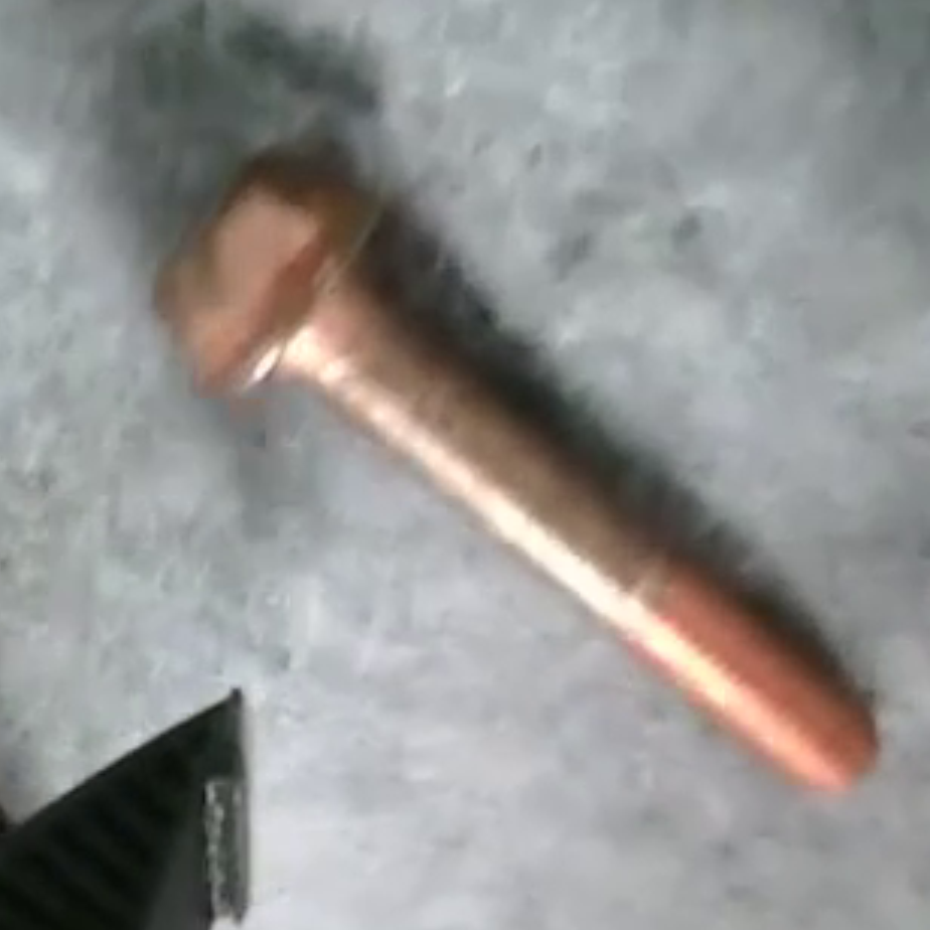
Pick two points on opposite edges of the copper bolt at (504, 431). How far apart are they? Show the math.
True size ≈ 6.6 cm
Edges: (201, 229), (829, 648)
Size in the image = √((829 - 201)² + (648 - 229)²) = 755 px
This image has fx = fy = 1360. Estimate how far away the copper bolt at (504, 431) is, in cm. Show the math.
Depth = focal length × true size / size in the image = 1360 × 6.6 / 755 = 11.9 cm
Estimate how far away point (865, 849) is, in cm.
13.6
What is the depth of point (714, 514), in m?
0.116
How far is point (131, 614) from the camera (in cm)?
15.5
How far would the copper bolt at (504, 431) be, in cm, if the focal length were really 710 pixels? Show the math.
Depth = focal length × true size / size in the image = 710 × 6.6 / 755 = 6.2 cm
